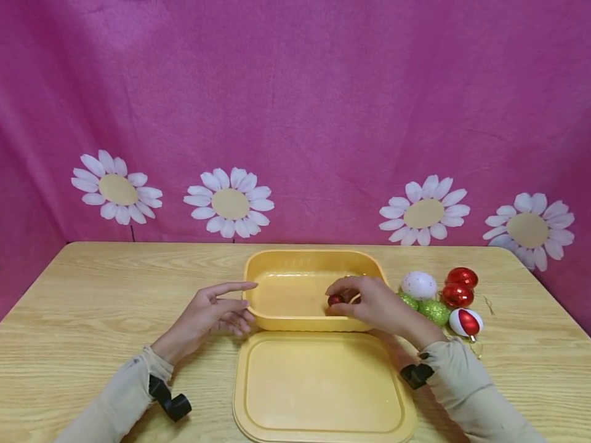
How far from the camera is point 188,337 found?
413mm

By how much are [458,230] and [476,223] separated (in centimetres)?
3.7

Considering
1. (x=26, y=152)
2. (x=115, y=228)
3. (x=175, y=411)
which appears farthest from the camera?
(x=115, y=228)

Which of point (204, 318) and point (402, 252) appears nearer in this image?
point (204, 318)

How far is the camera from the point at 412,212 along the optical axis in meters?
0.659

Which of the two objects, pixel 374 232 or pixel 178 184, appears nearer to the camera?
pixel 178 184

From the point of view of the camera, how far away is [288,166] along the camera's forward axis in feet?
1.915

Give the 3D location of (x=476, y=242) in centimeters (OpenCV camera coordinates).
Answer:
(39.4, 5.2, 72.7)

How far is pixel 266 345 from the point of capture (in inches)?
19.26

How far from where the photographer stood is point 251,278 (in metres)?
0.588

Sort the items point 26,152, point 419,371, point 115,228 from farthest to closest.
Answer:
point 115,228
point 26,152
point 419,371

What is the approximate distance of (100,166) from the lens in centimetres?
55.3

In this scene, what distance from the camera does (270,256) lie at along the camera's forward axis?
586mm

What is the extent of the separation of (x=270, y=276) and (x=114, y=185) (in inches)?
14.62

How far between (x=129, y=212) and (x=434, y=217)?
64.2 centimetres

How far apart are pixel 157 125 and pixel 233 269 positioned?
1.096 ft

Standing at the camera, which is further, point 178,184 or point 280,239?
point 280,239

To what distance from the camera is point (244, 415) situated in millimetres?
407

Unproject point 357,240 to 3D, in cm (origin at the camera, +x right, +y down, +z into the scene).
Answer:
(13.7, 4.7, 70.9)

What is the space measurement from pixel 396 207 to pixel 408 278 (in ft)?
0.526

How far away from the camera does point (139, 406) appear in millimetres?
349

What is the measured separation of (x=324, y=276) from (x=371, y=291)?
170 millimetres

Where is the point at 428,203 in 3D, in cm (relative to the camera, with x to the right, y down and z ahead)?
(26.1, -3.9, 64.7)
